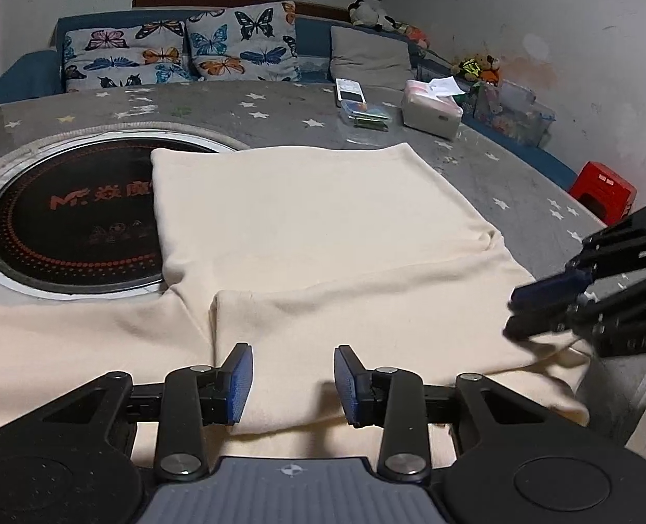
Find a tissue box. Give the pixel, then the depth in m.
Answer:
(431, 111), 0.534 m

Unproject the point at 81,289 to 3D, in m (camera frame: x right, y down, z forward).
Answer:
(-0.144, 0.017, 0.199)

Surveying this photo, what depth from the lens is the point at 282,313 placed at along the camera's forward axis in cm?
19.5

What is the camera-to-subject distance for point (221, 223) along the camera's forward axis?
0.267 metres

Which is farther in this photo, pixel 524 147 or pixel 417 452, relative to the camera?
pixel 524 147

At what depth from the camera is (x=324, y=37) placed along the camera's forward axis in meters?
2.055

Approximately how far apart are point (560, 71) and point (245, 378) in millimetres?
2417

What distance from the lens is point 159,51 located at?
153.1cm

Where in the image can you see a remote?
[348, 93]

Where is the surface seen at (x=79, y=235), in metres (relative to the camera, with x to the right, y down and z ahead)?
(-0.172, -0.019, 0.235)

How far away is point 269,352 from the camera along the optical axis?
179 millimetres

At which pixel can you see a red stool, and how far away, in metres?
(603, 191), 1.450 metres

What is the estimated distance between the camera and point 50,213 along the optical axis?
0.805ft

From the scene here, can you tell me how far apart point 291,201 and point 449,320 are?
15.5 cm

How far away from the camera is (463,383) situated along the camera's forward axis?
3.66 inches

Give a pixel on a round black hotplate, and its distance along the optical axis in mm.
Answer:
[72, 227], 239 mm

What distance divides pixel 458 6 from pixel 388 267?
277.8 centimetres

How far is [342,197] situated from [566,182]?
1.813 m

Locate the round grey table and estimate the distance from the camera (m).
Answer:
(31, 124), 0.360 m

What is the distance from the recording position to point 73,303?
18.6 cm

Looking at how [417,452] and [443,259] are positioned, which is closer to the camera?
[417,452]

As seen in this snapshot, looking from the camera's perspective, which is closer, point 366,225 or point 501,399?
point 501,399
